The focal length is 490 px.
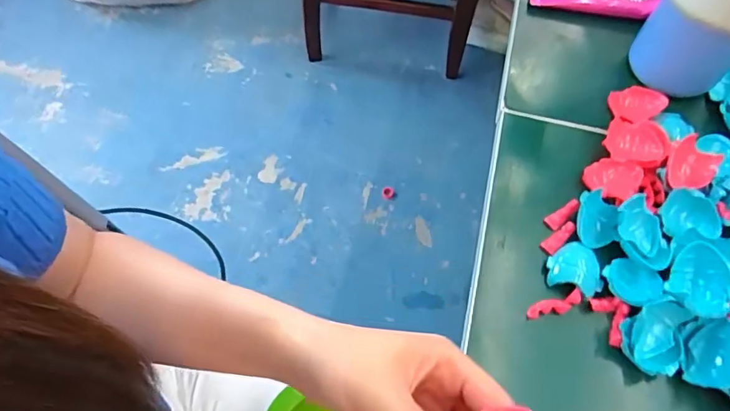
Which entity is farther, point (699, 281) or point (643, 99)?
point (643, 99)

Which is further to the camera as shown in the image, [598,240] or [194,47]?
[194,47]

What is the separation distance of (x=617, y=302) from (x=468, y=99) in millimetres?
1268

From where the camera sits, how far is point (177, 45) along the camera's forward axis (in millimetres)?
1599

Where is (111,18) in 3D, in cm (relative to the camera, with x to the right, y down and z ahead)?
(-84.2, -62.0, 162.5)

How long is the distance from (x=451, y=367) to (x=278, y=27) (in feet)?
5.16

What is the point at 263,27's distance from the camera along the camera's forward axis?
1571mm

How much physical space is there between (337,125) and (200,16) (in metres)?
0.63

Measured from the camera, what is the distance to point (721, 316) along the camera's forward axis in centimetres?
31.3

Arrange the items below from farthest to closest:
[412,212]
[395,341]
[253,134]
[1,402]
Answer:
[253,134] > [412,212] > [395,341] > [1,402]

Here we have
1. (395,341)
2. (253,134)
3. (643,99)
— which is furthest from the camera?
(253,134)

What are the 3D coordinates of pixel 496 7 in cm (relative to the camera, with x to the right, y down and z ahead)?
(44.1, -66.7, 164.3)

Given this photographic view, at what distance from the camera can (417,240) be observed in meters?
1.23

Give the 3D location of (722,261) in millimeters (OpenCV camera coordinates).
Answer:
(252, 39, 344)

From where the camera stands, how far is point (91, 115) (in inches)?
53.87

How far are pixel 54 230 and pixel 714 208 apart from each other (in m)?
0.45

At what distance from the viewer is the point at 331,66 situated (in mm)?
1548

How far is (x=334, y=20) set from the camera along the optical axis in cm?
143.6

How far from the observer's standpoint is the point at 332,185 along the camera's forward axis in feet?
4.19

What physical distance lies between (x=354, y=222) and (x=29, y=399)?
39.93 inches

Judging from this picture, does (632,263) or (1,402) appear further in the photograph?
(632,263)

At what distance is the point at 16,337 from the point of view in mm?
177

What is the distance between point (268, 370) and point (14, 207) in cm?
15.6
